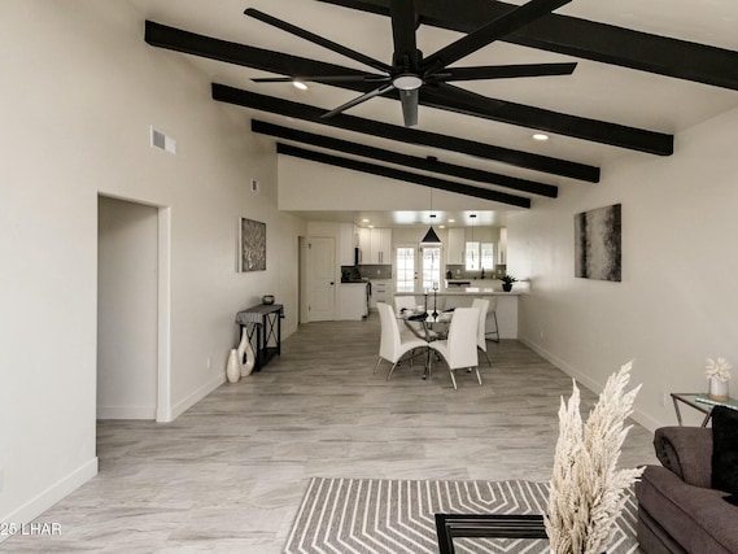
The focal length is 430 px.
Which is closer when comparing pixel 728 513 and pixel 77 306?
pixel 728 513

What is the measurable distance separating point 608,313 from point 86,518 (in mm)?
4611

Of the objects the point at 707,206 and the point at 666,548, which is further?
the point at 707,206

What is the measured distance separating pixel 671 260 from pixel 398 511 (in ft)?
9.36

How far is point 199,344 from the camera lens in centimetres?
454

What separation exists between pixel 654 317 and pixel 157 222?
4.43 m

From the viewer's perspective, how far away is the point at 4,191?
2.23 metres

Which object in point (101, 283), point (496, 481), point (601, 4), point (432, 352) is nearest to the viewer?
point (601, 4)

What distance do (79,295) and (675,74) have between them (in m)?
3.69

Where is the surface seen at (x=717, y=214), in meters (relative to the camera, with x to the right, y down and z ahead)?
(2.41, -0.43, 2.90)

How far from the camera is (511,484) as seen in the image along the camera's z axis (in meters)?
2.73

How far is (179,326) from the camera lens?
411cm

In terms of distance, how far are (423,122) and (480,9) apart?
2177mm

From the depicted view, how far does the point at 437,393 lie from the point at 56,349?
3.44m

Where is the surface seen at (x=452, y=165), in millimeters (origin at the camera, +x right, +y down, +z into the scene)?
(1155, -1546, 5943)

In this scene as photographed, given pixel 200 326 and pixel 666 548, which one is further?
pixel 200 326

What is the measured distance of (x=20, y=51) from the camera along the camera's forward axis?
234 centimetres

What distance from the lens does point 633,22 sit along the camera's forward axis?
213cm

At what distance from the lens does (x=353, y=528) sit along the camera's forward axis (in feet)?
7.62

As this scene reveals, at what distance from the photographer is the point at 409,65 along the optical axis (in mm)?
2039

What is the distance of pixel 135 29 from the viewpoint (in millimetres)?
3400

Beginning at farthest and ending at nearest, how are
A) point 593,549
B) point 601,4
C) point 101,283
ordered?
point 101,283, point 601,4, point 593,549

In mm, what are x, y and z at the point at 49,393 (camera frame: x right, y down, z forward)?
(-1837, 673, 2555)
